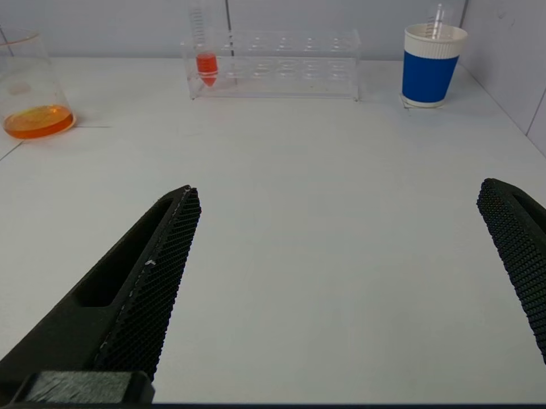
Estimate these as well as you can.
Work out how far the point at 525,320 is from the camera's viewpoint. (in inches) approx. 9.0 in
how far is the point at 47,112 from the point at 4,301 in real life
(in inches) approx. 10.4 in
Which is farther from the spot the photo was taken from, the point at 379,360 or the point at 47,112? the point at 47,112
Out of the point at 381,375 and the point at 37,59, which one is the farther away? the point at 37,59
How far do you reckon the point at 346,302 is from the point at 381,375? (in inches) approx. 2.2 in
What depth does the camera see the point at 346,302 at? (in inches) approx. 9.9 in
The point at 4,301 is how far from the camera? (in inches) approx. 10.8 in
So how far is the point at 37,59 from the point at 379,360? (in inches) approx. 18.1 in
